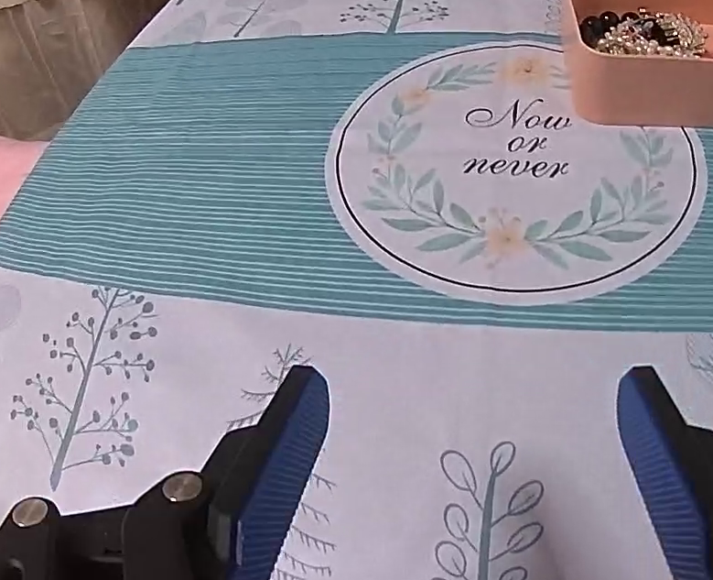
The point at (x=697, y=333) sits 7.8 inches from the camera.
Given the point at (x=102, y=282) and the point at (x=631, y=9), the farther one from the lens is the point at (x=631, y=9).
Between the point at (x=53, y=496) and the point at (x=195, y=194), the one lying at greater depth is the point at (x=195, y=194).
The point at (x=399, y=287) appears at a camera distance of 9.6 inches.
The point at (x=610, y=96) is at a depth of 10.3 inches.
